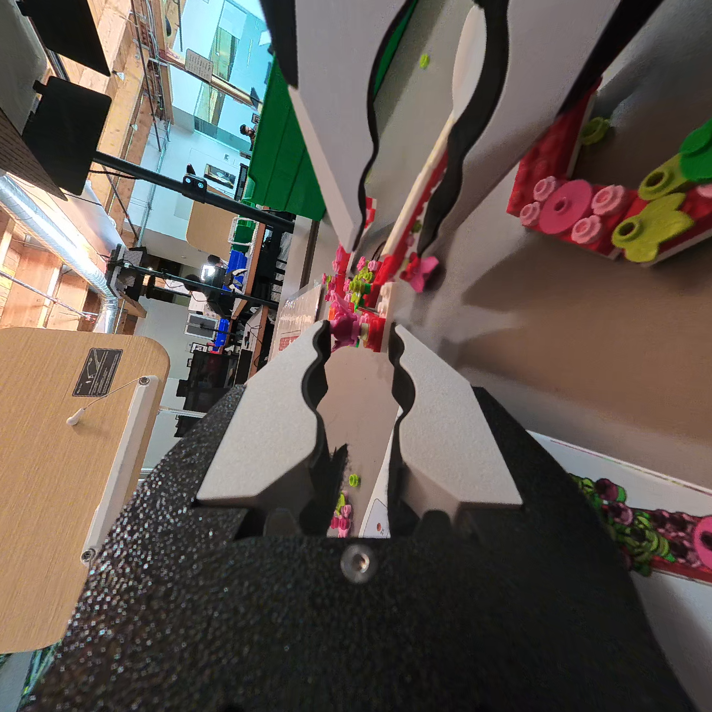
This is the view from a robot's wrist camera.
The z-distance from the camera to the surface at column 556, row 375 is 99 mm.
The camera is separated from the surface at column 428, row 410 by 86 mm.
For the surface at column 39, row 186 versus the surface at column 309, row 70, the deeper object is the surface at column 39, row 186.
Comparing how far the surface at column 220, row 349 and the surface at column 104, row 406 are from the camera, the farther is the surface at column 220, row 349.
Measured from the camera, the surface at column 77, row 32 is 403 mm away.
The actual distance between the surface at column 309, row 70 and the surface at column 77, row 32 is close to 614 mm.
